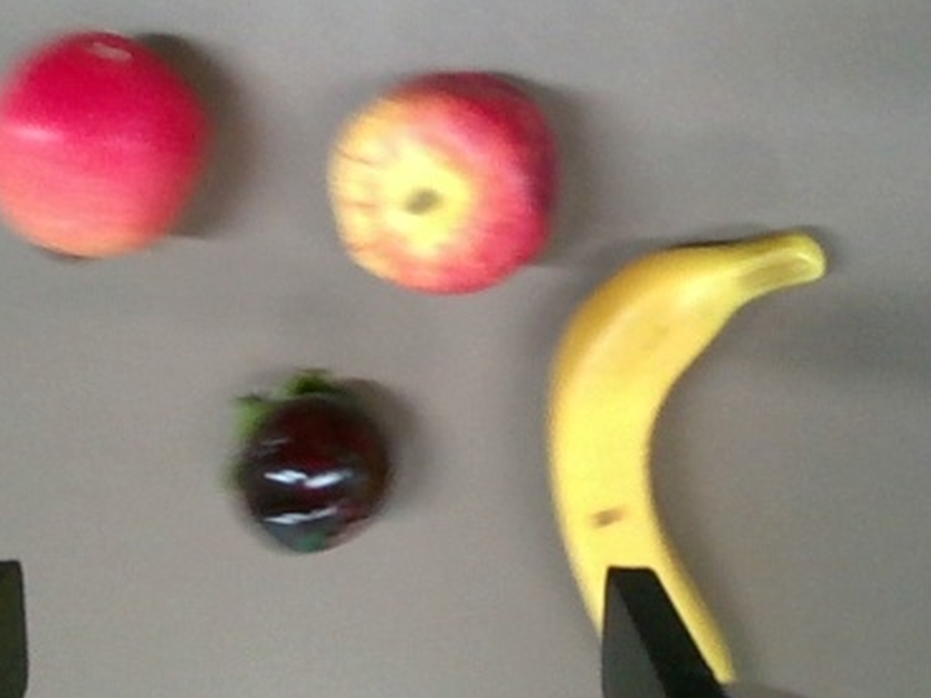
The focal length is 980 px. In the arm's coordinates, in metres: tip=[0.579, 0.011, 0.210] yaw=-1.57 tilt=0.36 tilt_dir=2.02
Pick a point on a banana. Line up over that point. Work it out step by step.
Banana: at (633, 441)
Spot straight below the gripper: (530, 283)
Error right in the image ≈ 0.041 m
Error up in the image ≈ -0.041 m
Image right, in the arm's axes = (cos(yaw), sin(yaw)) = (cos(-1.57), sin(-1.57)) = (0.001, -1.000)
Image up, in the arm's axes = (-sin(yaw), cos(yaw)) = (1.000, 0.001)
Move = error right × image right + error up × image up = 0.041 × (0.001, -1.000) + (-0.041) × (1.000, 0.001) = (-0.041, -0.041) m
New position = tip + move = (0.579, 0.011) + (-0.041, -0.041) = (0.538, -0.030) m
Length of the move = √((-0.041)² + (-0.041)²) = 0.058 m
Lined up before the move (within 0.02 m)? 0.058 ≥ 0.02, so no
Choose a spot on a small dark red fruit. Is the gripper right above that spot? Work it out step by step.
Small dark red fruit: at (312, 471)
Spot straight below the gripper: (530, 283)
Error right in the image ≈ -0.069 m
Error up in the image ≈ -0.062 m
Image right, in the arm's axes = (cos(yaw), sin(yaw)) = (cos(-1.57), sin(-1.57)) = (0.001, -1.000)
Image up, in the arm's axes = (-sin(yaw), cos(yaw)) = (1.000, 0.001)
Move = error right × image right + error up × image up = -0.069 × (0.001, -1.000) + (-0.062) × (1.000, 0.001) = (-0.062, 0.069) m
New position = tip + move = (0.579, 0.011) + (-0.062, 0.069) = (0.517, 0.080) m
Length of the move = √((-0.062)² + 0.069²) = 0.093 m
Lined up (within 0.02 m)? 0.093 ≥ 0.02, so no
